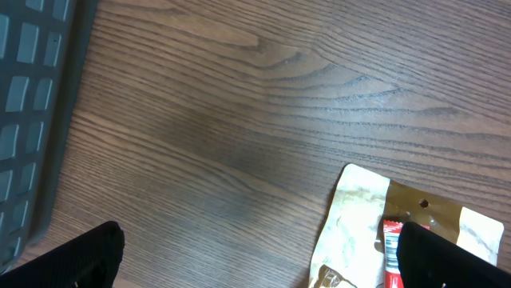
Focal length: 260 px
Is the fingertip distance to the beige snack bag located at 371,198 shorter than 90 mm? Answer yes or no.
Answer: no
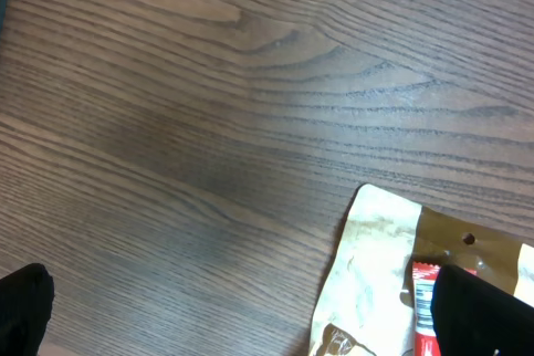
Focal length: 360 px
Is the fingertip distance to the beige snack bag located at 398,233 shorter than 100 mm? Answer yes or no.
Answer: no
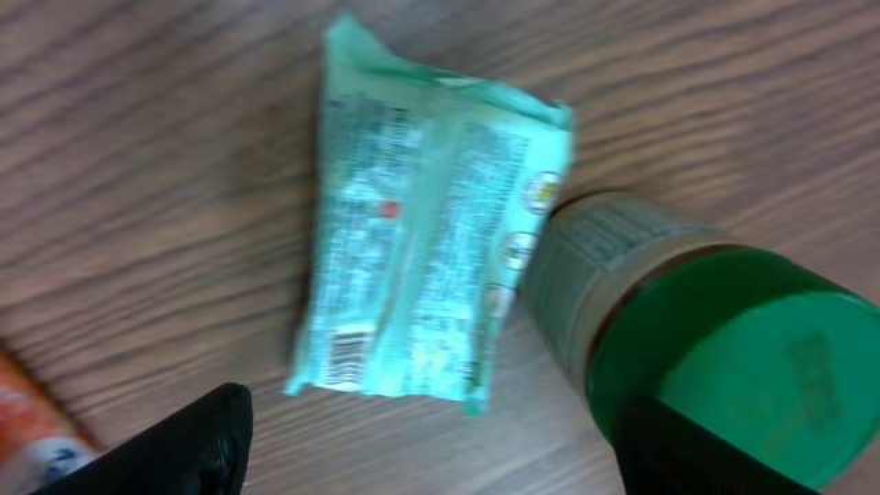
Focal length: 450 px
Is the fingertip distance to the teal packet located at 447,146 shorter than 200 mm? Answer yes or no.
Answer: yes
